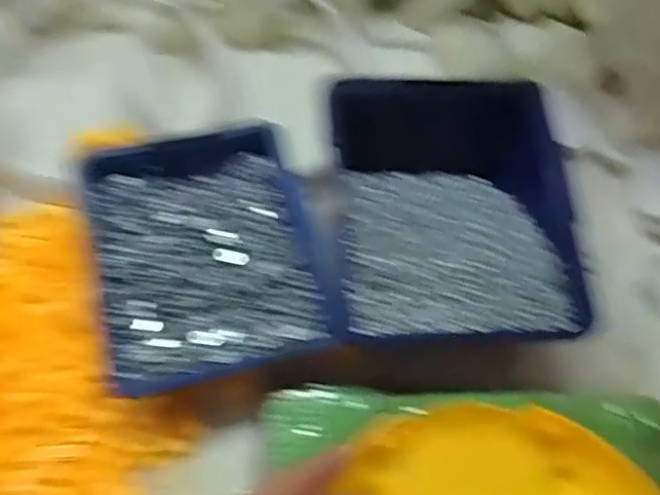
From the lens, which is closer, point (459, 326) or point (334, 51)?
point (459, 326)

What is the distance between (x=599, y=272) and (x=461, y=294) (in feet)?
0.447

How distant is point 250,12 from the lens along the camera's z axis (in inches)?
18.18

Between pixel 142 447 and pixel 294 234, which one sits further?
pixel 294 234

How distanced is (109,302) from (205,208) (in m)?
0.077

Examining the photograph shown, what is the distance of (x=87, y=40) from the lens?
436 millimetres

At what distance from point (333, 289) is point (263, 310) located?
0.040m

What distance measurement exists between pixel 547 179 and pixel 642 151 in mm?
148

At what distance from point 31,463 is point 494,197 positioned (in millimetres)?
306

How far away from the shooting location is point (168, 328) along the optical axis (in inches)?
12.28

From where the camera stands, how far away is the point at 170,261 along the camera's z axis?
32.7 cm

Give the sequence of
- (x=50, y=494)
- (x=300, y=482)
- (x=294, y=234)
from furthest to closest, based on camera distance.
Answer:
(x=294, y=234) > (x=50, y=494) > (x=300, y=482)

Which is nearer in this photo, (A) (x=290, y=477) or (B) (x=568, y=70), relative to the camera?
(A) (x=290, y=477)

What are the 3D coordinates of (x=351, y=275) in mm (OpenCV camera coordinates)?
(12, 15, 329)

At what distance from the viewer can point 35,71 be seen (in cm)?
41.4

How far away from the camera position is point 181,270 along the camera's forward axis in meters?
0.326

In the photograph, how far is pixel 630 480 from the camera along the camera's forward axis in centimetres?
29.6

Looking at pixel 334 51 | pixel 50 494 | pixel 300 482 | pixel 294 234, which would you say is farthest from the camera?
pixel 334 51

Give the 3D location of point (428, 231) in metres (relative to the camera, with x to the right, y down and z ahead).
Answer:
(0.058, -0.009, 0.357)

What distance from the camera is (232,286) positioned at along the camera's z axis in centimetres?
32.8

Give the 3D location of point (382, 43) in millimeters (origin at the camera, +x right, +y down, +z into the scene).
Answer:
(42, -166, 491)

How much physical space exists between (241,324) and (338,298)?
5.3 cm

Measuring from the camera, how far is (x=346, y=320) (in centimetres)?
31.9
